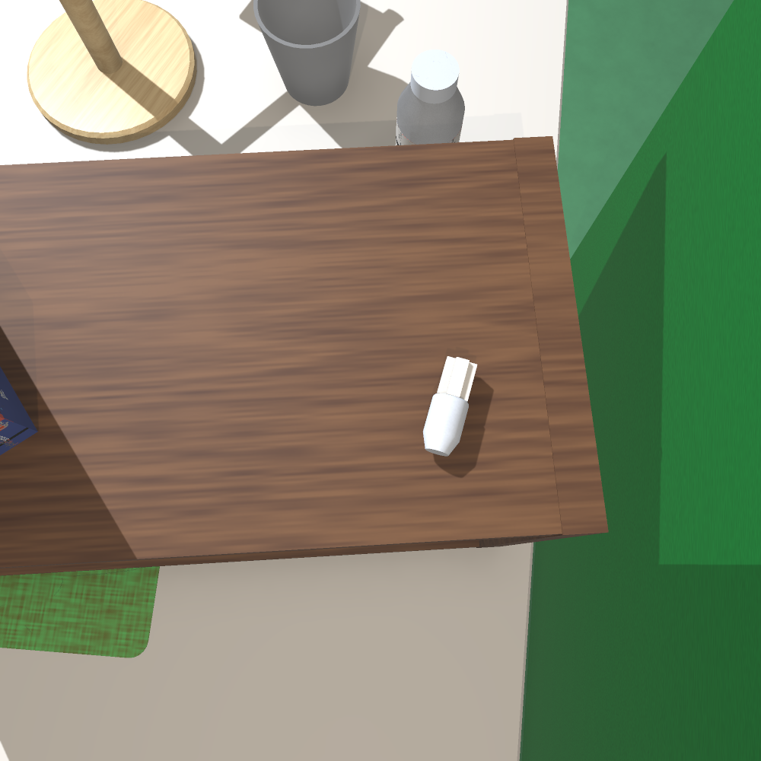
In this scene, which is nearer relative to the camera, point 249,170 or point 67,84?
point 249,170

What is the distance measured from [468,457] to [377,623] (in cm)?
24.2

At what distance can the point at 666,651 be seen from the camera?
0.65m

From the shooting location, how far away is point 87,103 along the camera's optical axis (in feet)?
1.78

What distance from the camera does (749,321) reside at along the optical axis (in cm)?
56.8

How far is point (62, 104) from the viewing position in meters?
0.54

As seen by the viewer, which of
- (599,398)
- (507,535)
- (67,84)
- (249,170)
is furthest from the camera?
(599,398)

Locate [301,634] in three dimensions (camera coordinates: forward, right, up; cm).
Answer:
(45.3, -5.2, -16.8)

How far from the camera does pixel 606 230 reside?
1.03 m

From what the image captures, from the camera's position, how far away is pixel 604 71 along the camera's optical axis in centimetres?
151.8

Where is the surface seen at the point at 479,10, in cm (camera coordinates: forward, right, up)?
(58.2, 8.4, 31.6)

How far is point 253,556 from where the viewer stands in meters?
0.45

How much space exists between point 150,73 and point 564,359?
0.45m

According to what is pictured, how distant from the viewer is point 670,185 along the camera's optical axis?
0.79 m

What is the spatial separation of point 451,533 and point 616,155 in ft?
4.63

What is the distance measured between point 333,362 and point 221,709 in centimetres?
29.4

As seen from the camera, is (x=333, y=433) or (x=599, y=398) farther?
(x=599, y=398)

